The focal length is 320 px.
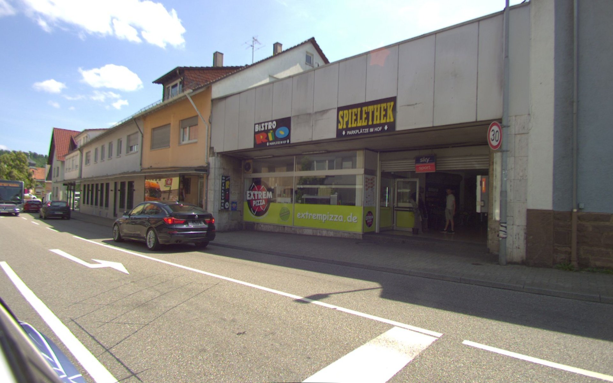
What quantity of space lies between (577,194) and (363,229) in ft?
19.5

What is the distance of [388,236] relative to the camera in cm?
1108

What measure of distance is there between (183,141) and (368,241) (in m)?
11.6

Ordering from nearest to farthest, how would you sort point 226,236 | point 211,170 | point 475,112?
point 475,112, point 226,236, point 211,170

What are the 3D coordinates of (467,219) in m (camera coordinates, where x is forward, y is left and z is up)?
(18.71, -9.76, -1.63)

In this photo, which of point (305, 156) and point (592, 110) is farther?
point (305, 156)

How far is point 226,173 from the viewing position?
15121 mm

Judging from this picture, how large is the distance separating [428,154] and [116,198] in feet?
76.6

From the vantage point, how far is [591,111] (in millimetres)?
6451

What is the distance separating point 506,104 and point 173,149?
15.6m

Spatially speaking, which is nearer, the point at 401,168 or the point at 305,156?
the point at 401,168

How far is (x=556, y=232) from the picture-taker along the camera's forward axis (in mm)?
6660

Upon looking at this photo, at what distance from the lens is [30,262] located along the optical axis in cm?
739

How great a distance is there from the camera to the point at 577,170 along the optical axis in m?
6.54

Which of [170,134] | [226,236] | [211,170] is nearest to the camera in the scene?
[226,236]

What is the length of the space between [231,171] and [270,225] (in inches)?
129

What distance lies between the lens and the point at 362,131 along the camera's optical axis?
9785mm

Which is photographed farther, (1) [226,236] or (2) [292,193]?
(2) [292,193]

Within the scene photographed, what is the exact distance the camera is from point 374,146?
10979 millimetres

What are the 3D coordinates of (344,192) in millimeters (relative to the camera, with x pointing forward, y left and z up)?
(16792, -2269, -124)

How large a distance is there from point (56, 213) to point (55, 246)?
17.4 meters

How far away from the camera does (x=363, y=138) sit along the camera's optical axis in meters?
10.1

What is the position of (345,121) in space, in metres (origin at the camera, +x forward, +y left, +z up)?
(10.24, -1.42, 2.16)
